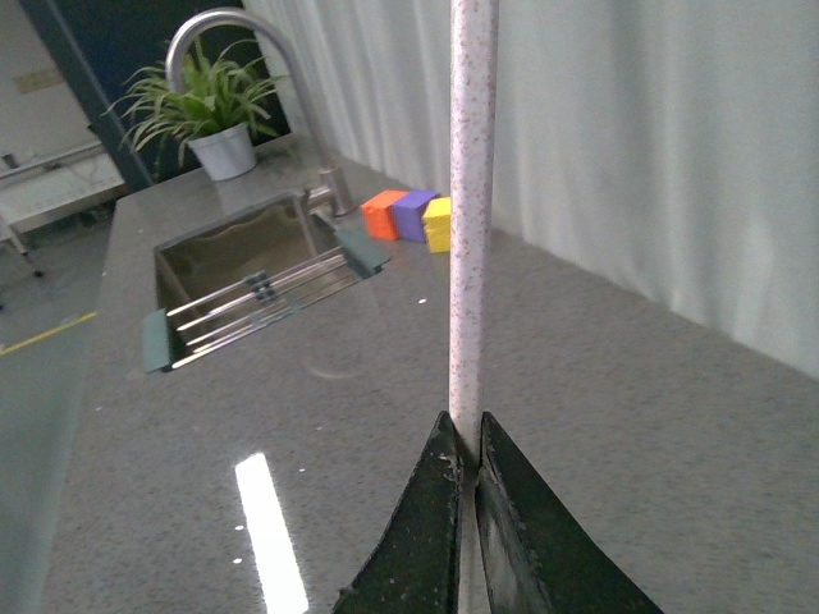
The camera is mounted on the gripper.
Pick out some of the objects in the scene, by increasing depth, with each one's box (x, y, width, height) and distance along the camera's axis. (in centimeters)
- white curtain: [246, 0, 573, 376]; 44.9 cm
- yellow cube: [422, 197, 28, 56]; 71.5 cm
- purple cube: [392, 191, 47, 52]; 76.9 cm
- metal dish rack: [143, 226, 247, 145]; 79.4 cm
- orange cube: [361, 191, 47, 49]; 80.8 cm
- stainless steel sink: [143, 188, 246, 183]; 84.6 cm
- silver faucet: [165, 8, 191, 208]; 93.2 cm

